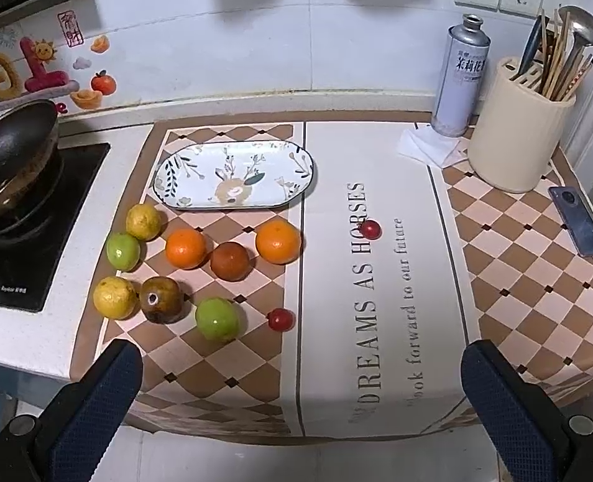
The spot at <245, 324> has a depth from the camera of 51.2 cm.
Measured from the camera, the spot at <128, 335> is 50.7 cm away.
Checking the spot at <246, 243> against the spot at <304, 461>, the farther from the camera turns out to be the spot at <304, 461>.
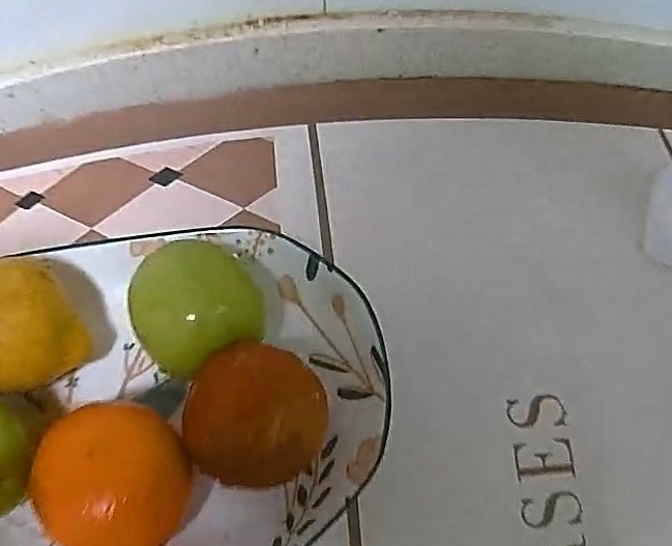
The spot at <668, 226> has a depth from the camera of 33.4 cm.
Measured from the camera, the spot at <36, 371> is 24.6 cm away.
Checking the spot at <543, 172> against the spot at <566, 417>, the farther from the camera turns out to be the spot at <543, 172>.
